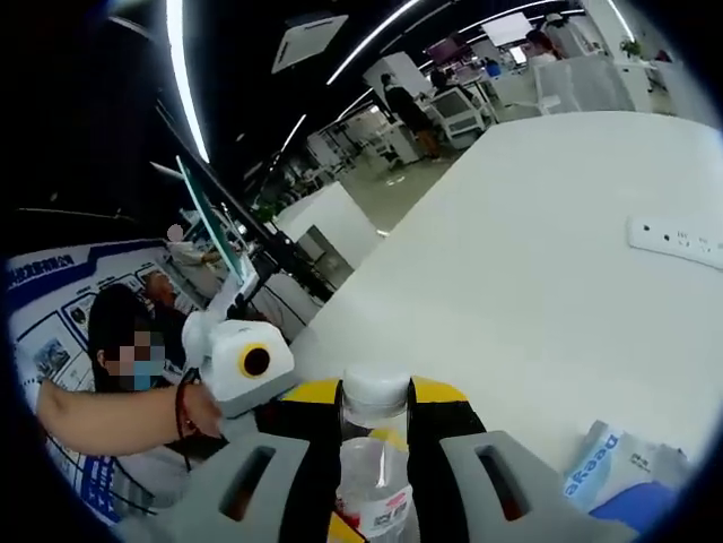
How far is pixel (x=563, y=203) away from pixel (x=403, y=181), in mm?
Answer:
approx. 3282 mm
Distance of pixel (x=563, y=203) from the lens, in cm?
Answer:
approx. 25.3 cm
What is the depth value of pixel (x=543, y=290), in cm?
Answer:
approx. 20.3 cm
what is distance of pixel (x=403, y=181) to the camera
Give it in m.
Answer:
approx. 3.274 m
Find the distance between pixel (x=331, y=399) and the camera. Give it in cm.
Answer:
approx. 8.4 cm
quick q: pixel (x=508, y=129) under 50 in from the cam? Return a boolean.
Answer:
true
